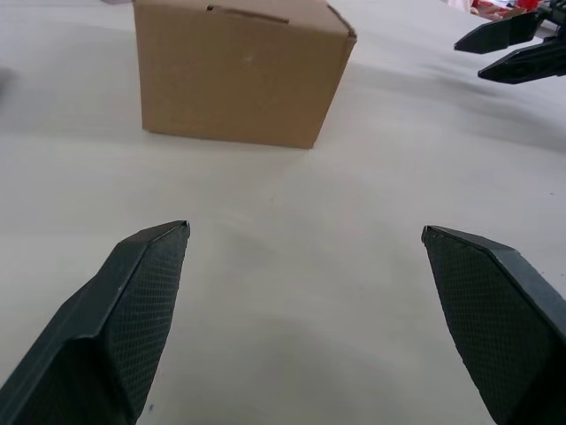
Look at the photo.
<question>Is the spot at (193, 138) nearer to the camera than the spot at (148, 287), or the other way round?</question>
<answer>The spot at (148, 287), I think.</answer>
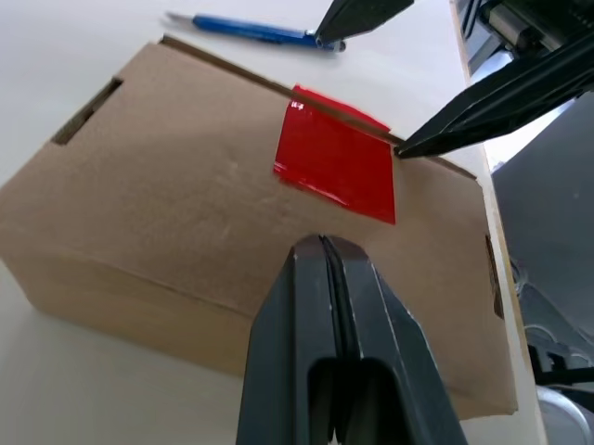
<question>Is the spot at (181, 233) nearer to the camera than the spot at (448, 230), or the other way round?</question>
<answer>The spot at (181, 233), I think.</answer>
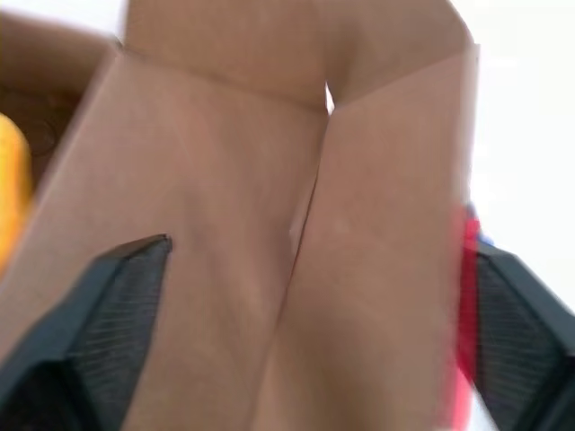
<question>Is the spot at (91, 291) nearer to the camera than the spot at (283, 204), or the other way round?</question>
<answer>The spot at (91, 291), I think.</answer>
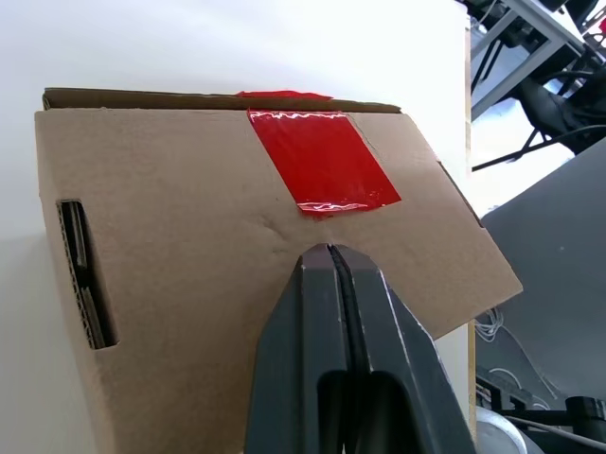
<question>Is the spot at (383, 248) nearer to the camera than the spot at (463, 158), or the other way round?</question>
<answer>The spot at (383, 248), I think.</answer>
